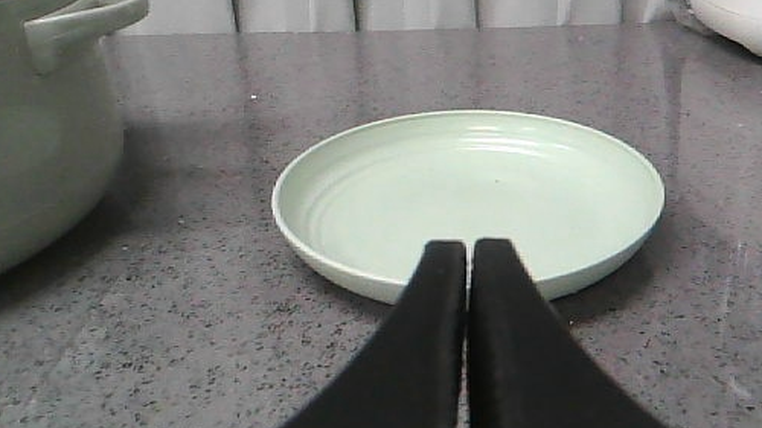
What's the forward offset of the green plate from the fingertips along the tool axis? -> 28.3 centimeters
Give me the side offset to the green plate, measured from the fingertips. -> left: 1.7 centimeters
